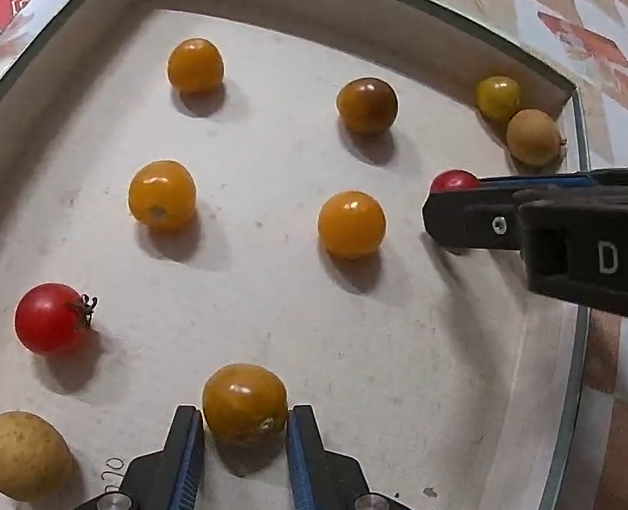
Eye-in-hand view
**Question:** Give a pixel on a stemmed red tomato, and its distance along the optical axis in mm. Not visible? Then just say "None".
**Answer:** (x=50, y=319), 105 mm

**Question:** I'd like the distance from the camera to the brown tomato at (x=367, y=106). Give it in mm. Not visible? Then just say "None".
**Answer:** 156

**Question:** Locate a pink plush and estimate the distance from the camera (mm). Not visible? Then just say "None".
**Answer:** None

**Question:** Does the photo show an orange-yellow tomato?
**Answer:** Yep.

